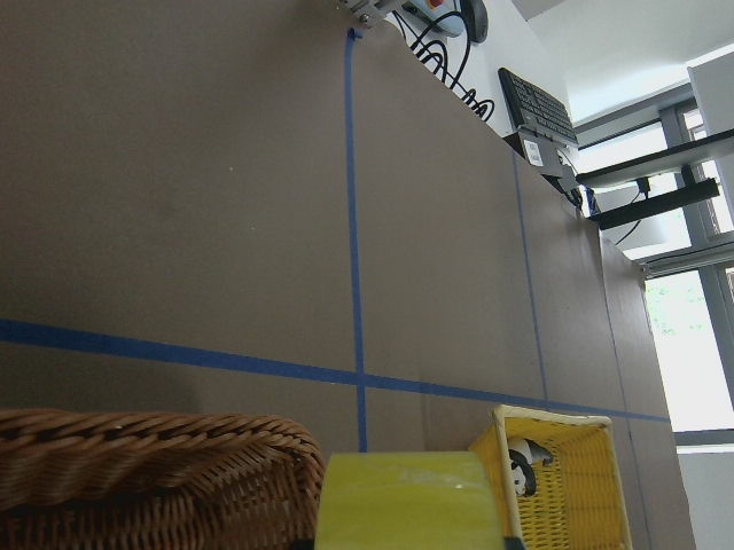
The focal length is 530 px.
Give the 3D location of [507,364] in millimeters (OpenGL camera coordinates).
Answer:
(173, -108, -655)

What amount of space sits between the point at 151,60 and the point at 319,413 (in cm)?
26.4

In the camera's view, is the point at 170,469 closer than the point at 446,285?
Yes

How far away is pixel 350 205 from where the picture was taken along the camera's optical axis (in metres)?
0.475

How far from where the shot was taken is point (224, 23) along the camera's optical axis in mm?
402

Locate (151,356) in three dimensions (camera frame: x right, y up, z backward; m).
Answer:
(-0.120, -0.044, -0.296)

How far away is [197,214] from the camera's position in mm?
343

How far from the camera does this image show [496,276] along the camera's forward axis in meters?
0.691

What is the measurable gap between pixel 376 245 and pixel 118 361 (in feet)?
0.870

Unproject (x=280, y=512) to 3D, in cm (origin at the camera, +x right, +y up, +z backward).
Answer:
(-4.5, -12.3, -27.8)

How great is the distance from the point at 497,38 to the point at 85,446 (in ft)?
4.297

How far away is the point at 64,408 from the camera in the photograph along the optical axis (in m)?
0.255

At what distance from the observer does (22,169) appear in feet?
0.869

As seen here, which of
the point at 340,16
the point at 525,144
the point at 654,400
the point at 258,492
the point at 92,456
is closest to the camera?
the point at 92,456

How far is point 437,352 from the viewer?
21.02 inches

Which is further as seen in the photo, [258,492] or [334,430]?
[334,430]

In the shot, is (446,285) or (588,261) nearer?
(446,285)

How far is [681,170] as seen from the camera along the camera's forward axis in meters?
1.121

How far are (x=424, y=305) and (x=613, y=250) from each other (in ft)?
2.924

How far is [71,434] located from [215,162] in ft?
0.714

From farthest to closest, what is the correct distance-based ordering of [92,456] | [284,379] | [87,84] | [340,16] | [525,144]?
[525,144] > [340,16] > [284,379] > [87,84] > [92,456]

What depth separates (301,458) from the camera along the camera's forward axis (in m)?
0.277

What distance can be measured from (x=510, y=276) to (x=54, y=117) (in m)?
0.581
